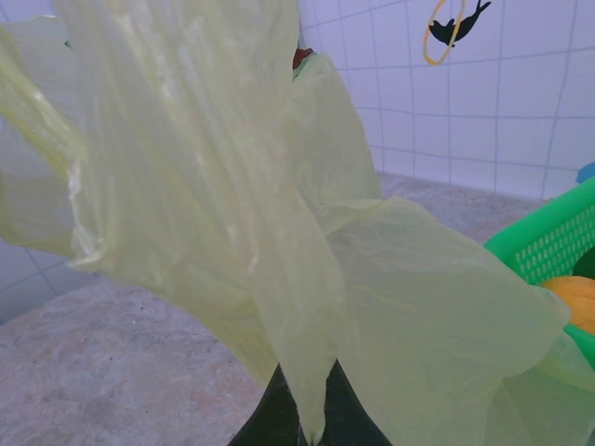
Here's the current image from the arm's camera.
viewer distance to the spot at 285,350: 3 in
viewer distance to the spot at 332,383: 3 in
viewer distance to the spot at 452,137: 24 in
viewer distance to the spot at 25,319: 21 in
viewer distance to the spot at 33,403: 15 in
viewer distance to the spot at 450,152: 25 in
